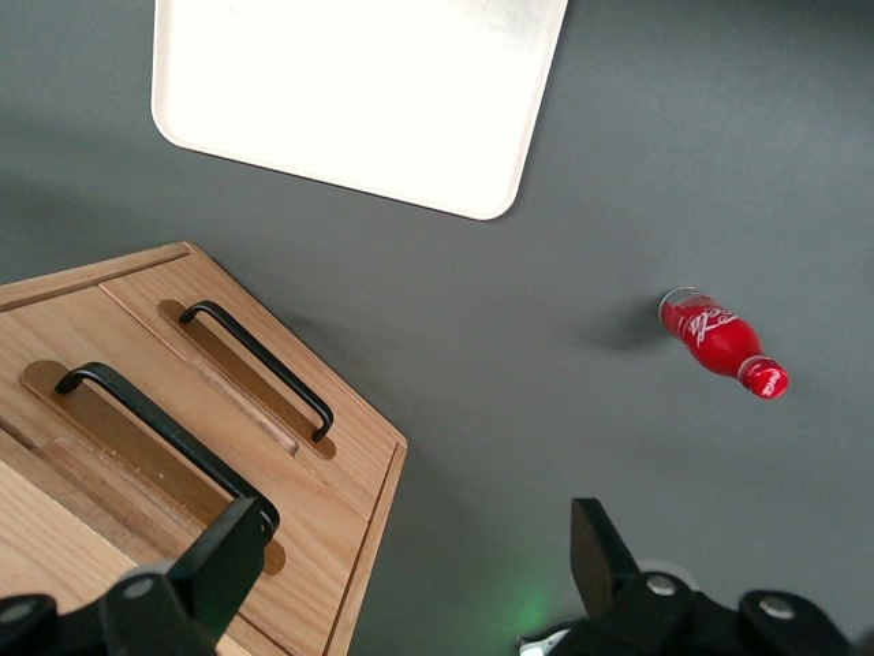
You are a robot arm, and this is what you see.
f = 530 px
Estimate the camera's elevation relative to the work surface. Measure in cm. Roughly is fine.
56 cm
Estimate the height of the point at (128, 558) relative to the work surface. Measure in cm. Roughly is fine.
34 cm
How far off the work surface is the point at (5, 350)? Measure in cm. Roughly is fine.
28 cm
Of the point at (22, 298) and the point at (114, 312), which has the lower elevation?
The point at (114, 312)
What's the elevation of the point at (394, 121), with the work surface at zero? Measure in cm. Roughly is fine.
0 cm
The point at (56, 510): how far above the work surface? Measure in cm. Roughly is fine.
34 cm
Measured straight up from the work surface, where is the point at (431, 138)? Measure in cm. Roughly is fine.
0 cm
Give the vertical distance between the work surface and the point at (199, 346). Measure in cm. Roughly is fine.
14 cm
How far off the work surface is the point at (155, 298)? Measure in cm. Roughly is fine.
13 cm
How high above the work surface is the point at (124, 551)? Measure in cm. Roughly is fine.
34 cm
